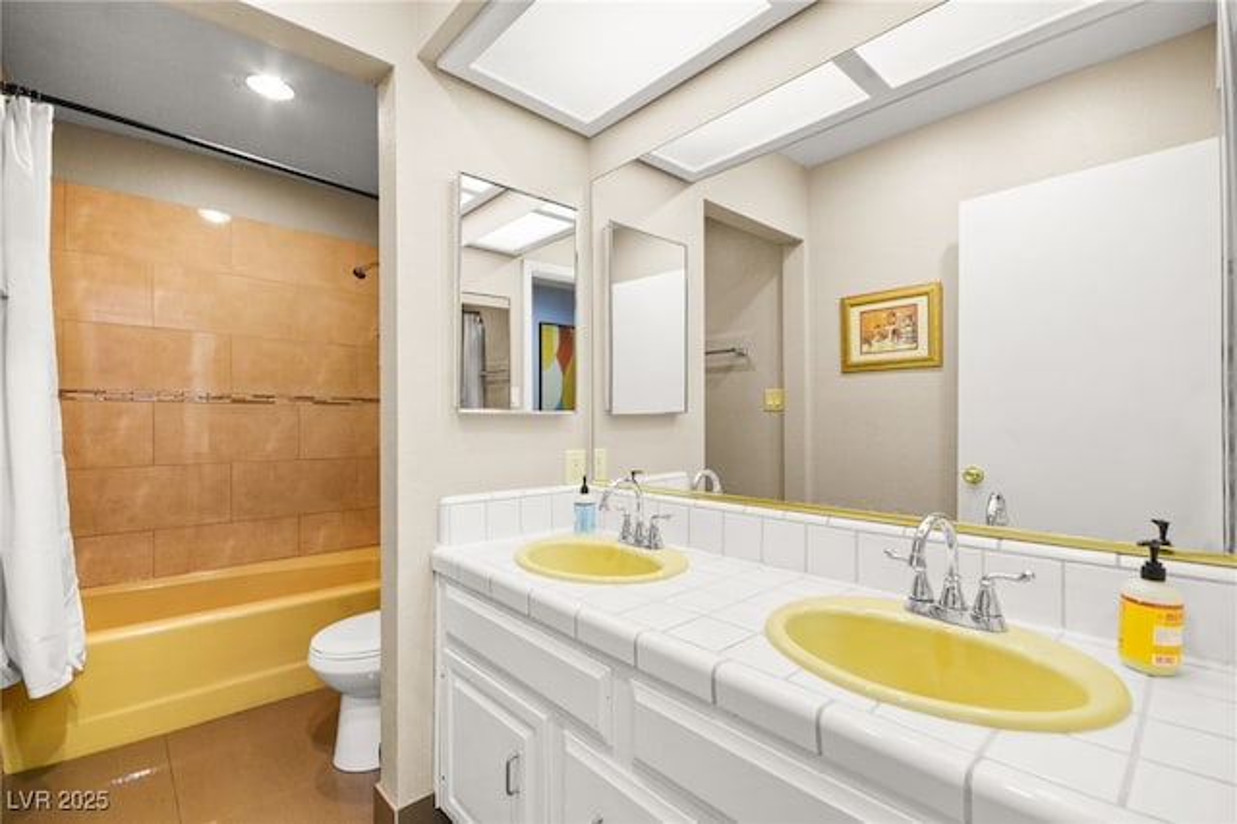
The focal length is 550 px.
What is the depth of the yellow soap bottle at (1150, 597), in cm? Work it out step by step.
Edge pixels: (1157, 518), (1151, 675)
True span ~ 22.8 cm
Span in the image = sqrt((1157 - 1151)**2 + (675 - 518)**2) = 157 px
Depth = focal length * true span / span in the image = 550 * 22.8 / 157 = 79.9 cm
